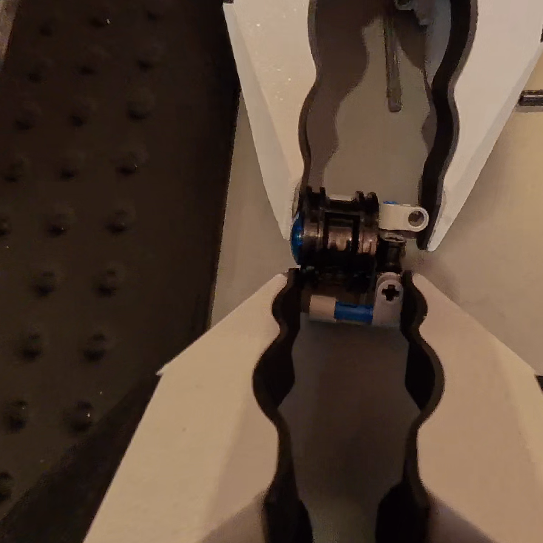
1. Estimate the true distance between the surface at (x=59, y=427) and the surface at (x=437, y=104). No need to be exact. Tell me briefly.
Straight line: 15 centimetres.
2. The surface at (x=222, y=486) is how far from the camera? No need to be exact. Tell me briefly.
Roughly 7 centimetres from the viewpoint.
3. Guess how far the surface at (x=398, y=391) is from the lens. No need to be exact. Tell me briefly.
Depth: 15 centimetres.
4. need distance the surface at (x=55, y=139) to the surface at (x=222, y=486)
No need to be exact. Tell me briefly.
Straight line: 17 centimetres.
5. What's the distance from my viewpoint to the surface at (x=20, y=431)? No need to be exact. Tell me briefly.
I'd say 16 centimetres.
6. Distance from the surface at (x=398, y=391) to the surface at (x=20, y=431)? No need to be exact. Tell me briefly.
~12 centimetres
